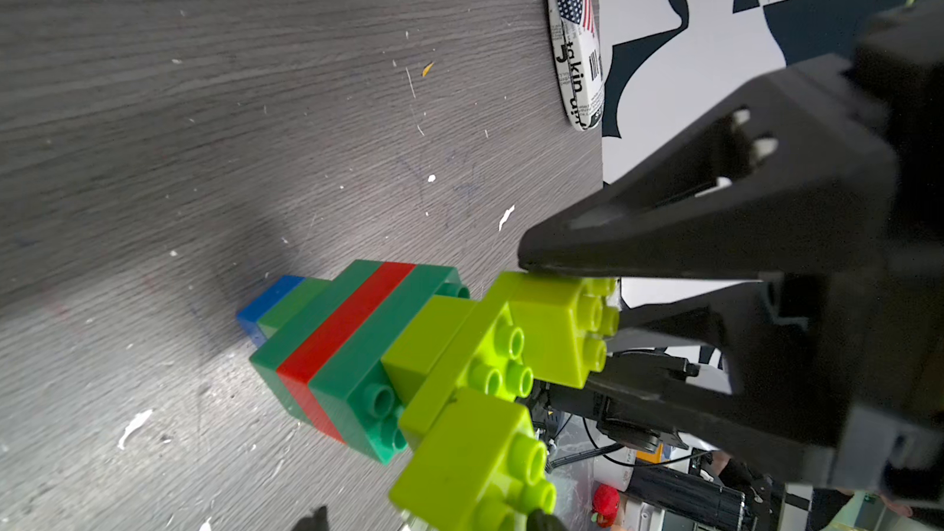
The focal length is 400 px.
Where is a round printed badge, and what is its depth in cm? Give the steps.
Pixel: (580, 54)
Opposite edges: (552, 53), (600, 50)
Size in the image = √((600 − 552)² + (53 − 50)²) = 48 px
True size ≈ 4.5 cm
Distance = focal length × true size ÷ size in the image = 400 × 4.5 ÷ 48 = 37.5 cm
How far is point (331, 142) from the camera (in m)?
0.209
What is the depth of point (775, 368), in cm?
11.8
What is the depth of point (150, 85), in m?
0.146
